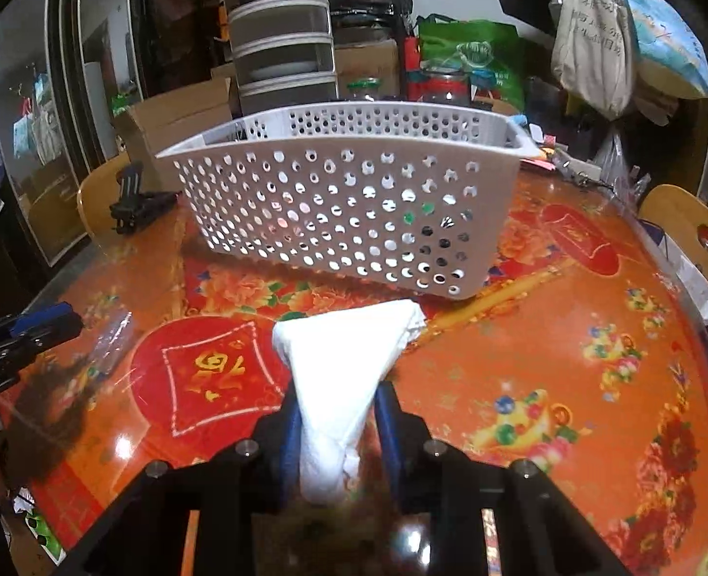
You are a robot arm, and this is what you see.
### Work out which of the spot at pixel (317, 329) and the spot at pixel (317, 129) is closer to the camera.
the spot at pixel (317, 329)

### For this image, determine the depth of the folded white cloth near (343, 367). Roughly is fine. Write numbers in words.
five inches

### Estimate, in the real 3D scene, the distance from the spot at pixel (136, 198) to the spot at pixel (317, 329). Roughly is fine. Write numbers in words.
seventeen inches

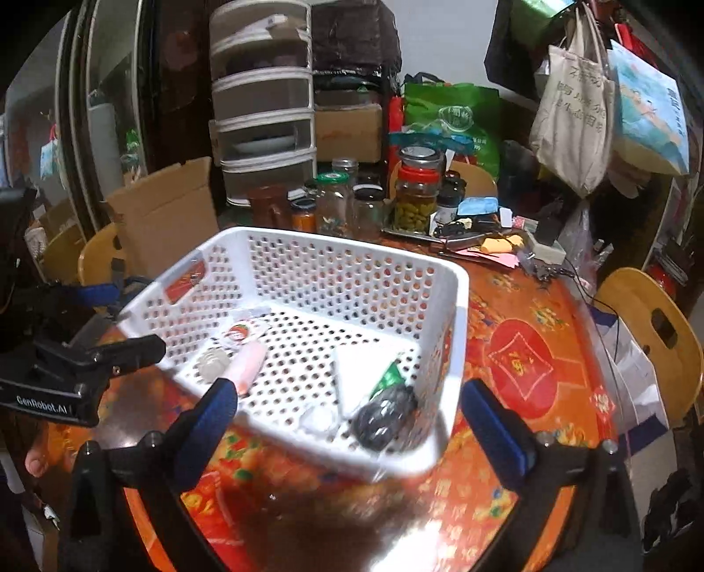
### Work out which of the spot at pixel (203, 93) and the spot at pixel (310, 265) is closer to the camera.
the spot at pixel (310, 265)

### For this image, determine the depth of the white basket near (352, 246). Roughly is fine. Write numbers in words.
twelve inches

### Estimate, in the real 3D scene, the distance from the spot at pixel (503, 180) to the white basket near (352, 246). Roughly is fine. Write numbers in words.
thirty-six inches

